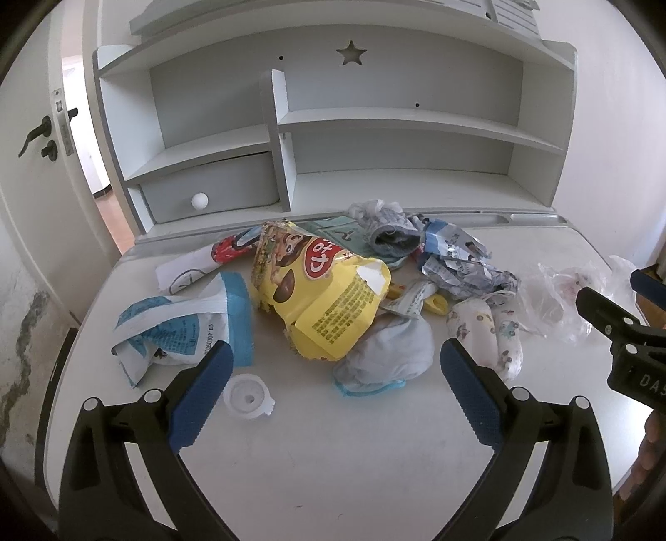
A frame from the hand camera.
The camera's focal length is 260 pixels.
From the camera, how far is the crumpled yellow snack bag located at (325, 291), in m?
It's roughly 0.142 m from the lens.
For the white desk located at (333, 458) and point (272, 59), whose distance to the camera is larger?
Point (272, 59) is the farther one.
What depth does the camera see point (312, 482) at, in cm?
It's roughly 11.8 cm from the lens.
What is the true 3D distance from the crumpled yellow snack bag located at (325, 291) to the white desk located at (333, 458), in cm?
10.7 cm
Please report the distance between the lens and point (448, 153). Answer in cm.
The depth is 43.4 cm.
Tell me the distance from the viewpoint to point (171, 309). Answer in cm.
Its depth is about 14.3 cm.
